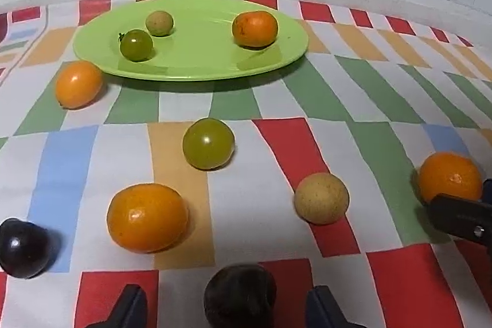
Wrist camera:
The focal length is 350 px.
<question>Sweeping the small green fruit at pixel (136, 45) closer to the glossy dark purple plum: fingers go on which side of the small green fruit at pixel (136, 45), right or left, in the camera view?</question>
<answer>right</answer>
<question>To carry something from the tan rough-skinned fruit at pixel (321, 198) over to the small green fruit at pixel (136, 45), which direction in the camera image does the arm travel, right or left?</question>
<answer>left</answer>
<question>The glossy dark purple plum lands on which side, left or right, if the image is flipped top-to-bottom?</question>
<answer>left</answer>
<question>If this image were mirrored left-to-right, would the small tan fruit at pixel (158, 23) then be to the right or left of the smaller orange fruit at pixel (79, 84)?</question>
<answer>left</answer>
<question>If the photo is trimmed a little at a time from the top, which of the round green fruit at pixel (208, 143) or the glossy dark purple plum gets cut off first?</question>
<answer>the round green fruit</answer>
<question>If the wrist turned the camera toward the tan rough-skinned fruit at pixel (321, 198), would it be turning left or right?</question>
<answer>right</answer>
